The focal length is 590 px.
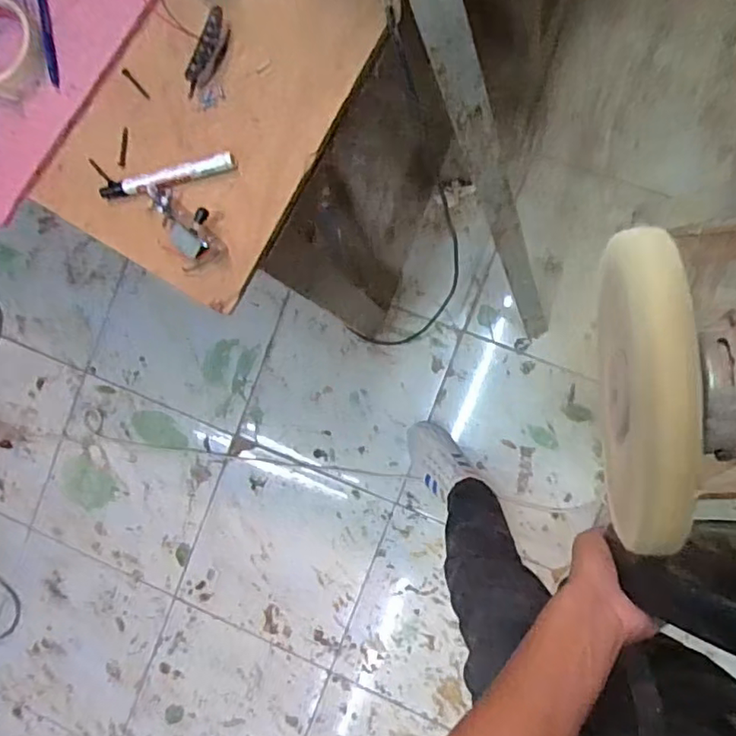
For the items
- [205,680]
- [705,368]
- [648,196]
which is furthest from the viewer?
[205,680]

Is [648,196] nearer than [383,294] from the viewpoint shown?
Yes

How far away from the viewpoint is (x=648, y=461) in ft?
1.252

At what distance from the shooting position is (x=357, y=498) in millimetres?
1268

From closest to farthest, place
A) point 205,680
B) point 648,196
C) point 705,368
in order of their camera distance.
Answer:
point 705,368
point 648,196
point 205,680

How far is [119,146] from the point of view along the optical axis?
64.0 cm

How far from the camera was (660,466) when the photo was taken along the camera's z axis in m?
0.374

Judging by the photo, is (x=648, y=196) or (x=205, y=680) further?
(x=205, y=680)

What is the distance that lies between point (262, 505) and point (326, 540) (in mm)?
165

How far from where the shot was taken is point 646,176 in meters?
1.163

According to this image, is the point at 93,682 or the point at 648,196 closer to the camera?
the point at 648,196

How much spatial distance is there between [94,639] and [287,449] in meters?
0.634

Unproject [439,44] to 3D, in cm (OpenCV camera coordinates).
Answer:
(7.0, -30.4, 57.3)

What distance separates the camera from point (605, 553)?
481mm

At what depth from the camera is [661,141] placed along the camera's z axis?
3.797 feet

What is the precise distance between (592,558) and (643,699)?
13.5cm

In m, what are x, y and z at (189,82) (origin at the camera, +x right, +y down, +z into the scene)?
(-0.174, -0.281, 0.621)

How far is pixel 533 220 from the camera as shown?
1.220 m

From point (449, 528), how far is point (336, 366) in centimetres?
43.9

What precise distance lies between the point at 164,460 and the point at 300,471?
32.5 centimetres

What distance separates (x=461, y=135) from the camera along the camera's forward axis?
676 millimetres

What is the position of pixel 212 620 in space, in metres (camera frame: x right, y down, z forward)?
(-0.343, 0.564, 1.315)

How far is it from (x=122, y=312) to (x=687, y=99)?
1286mm
